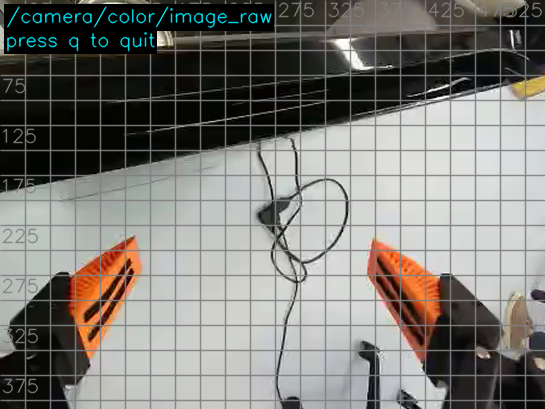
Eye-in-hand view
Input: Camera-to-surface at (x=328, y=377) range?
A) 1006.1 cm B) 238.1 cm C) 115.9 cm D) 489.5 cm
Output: C)
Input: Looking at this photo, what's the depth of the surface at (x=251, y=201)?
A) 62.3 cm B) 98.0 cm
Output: B)
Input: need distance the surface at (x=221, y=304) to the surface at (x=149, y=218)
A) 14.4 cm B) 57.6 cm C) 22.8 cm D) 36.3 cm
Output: D)
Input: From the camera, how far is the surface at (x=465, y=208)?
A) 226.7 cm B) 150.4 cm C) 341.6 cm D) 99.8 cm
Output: B)
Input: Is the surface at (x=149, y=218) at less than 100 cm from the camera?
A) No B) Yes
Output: B)
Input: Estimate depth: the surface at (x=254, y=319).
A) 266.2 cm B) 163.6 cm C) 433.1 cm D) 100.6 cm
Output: D)
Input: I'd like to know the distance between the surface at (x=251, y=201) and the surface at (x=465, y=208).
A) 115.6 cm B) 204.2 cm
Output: A)
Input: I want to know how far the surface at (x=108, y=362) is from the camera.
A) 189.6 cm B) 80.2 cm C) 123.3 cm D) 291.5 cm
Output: B)
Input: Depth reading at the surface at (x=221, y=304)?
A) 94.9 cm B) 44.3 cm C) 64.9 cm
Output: A)
